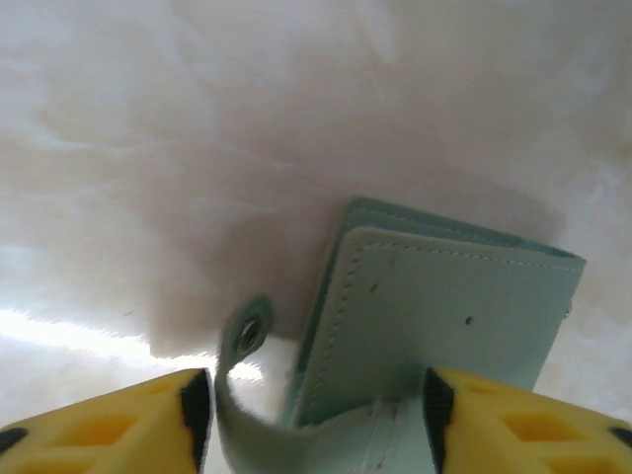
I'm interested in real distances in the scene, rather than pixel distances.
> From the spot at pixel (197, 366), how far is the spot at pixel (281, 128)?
7.1 cm.
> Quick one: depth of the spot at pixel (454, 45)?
10.2 cm.
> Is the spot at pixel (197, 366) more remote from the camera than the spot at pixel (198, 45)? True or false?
True.
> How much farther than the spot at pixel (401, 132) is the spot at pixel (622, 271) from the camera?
2.3 cm.
